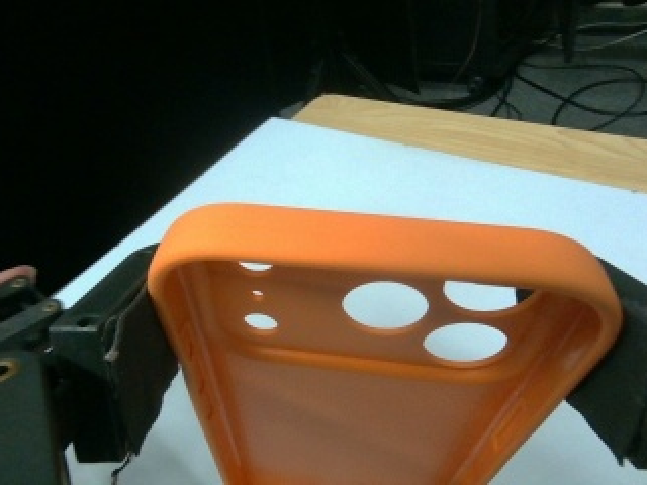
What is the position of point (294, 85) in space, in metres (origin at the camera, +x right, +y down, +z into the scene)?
(-0.101, -0.539, 1.507)

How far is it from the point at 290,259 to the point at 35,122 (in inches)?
39.05

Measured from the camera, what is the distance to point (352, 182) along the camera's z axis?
1.408 ft

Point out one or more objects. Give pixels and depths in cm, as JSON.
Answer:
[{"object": "case", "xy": [381, 251], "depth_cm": 6.6}]

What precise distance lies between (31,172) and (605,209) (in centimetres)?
96.1

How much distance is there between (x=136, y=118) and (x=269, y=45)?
534mm

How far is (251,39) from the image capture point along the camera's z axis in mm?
1295

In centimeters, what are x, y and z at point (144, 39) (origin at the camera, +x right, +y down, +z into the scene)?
(-41.8, -47.4, 100.9)

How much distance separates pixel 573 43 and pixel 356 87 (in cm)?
68.9

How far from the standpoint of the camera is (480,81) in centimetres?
159.4

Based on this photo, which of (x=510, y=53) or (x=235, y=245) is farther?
(x=510, y=53)

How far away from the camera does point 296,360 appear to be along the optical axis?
9.3 cm

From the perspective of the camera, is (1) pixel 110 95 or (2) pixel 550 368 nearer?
(2) pixel 550 368

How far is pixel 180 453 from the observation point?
0.922ft

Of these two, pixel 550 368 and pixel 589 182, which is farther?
pixel 589 182

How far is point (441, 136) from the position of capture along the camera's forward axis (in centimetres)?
47.8

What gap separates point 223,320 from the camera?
0.291 feet

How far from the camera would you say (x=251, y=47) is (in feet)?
4.28
